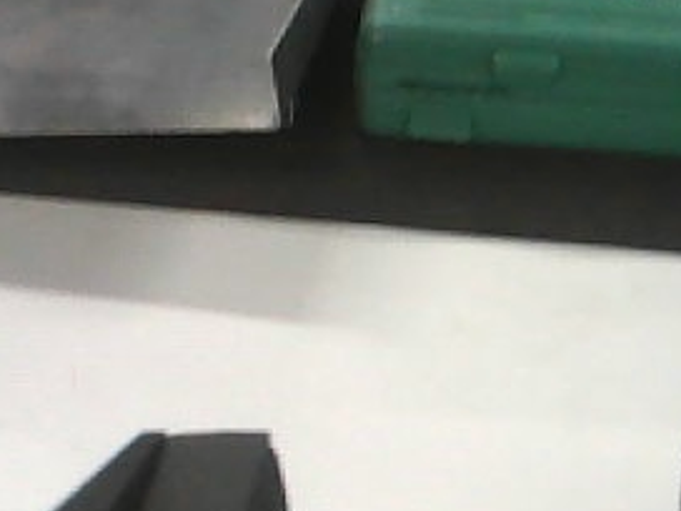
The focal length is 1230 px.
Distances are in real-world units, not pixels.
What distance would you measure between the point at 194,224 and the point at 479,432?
0.221 meters

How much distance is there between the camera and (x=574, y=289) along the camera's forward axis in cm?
64.7

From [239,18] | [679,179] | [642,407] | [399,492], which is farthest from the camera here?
[239,18]

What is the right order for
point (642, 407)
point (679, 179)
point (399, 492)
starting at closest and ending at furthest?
point (399, 492)
point (642, 407)
point (679, 179)

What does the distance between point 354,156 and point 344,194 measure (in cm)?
2.4

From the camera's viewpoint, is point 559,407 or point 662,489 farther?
point 559,407

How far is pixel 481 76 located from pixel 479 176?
5.8cm

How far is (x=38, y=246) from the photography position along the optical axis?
0.674m

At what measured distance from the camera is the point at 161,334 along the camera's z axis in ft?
2.010

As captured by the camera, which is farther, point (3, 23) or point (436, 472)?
point (3, 23)

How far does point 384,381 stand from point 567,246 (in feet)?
0.507

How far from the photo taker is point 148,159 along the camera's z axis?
71.2 cm

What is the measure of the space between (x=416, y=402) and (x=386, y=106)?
19.1cm

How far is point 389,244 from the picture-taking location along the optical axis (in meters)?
0.680

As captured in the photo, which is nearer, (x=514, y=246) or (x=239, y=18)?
(x=514, y=246)

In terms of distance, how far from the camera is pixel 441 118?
0.686 metres

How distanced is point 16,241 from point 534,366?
282 mm

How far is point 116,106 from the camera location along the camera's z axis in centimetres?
63.4

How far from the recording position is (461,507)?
517mm

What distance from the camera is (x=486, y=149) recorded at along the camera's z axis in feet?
2.297

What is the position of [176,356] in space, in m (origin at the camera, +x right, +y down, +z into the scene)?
(-0.076, 0.047, 0.600)

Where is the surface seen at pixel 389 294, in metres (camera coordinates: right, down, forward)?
(0.025, 0.020, 0.642)

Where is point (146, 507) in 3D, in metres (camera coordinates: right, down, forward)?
(-0.016, 0.021, 0.109)
